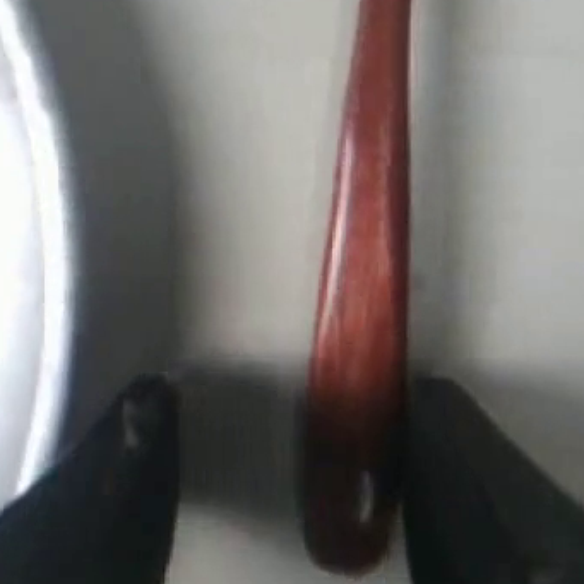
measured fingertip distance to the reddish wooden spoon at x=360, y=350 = 16 mm.
